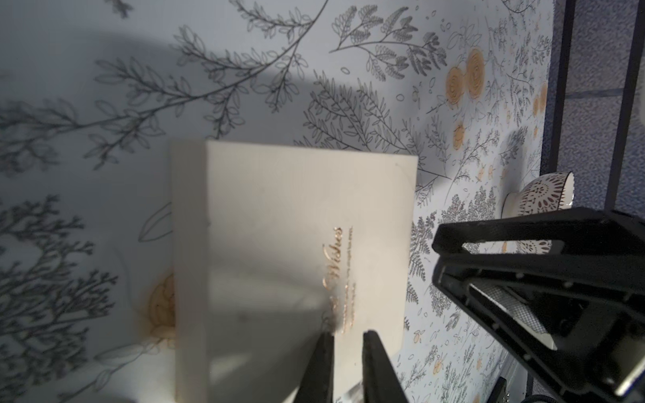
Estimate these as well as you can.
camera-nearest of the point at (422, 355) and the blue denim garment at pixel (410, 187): No blue denim garment in this image
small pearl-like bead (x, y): Small pearl-like bead not visible
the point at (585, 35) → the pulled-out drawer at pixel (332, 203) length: Not visible
box pixel: (289, 211)
